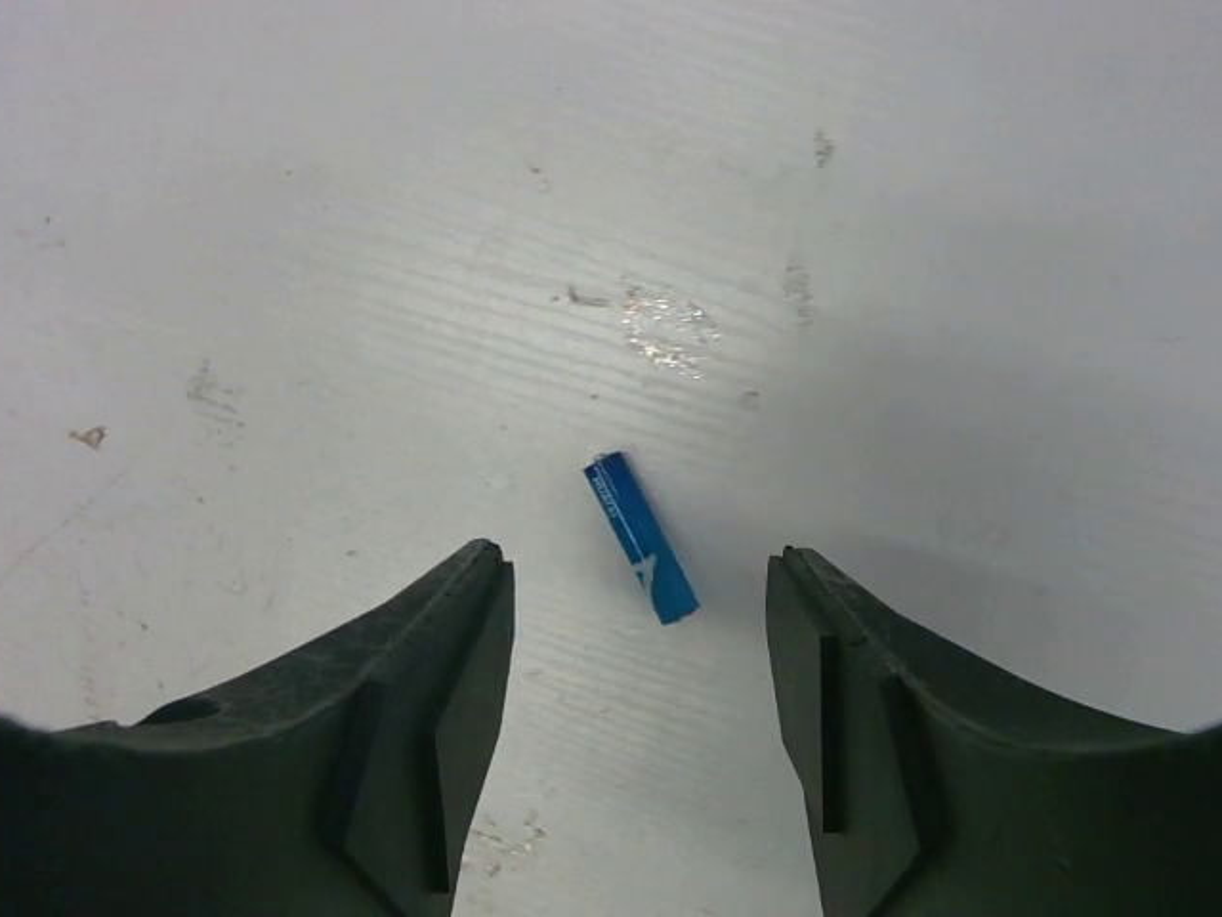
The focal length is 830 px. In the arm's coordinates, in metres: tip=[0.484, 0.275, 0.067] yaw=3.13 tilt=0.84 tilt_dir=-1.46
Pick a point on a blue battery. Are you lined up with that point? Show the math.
Blue battery: pixel (642, 537)
Where the gripper would land, going straight down: (672, 524)
Gap right in the image ≈ -0.006 m
Gap up in the image ≈ -0.003 m
Image right, in the arm's axes = (cos(yaw), sin(yaw)) = (cos(3.13), sin(3.13)) = (-1.000, 0.012)
Image up, in the arm's axes = (-sin(yaw), cos(yaw)) = (-0.012, -1.000)
Move = gap right × image right + gap up × image up = -0.006 × (-1.000, 0.012) + (-0.003) × (-0.012, -1.000) = (0.006, 0.003) m
New position = tip + move = (0.484, 0.275) + (0.006, 0.003) = (0.490, 0.278) m
Length of the move = √(0.006² + 0.003²) = 0.007 m
Lined up (within 0.02 m)? 0.007 < 0.02, so yes
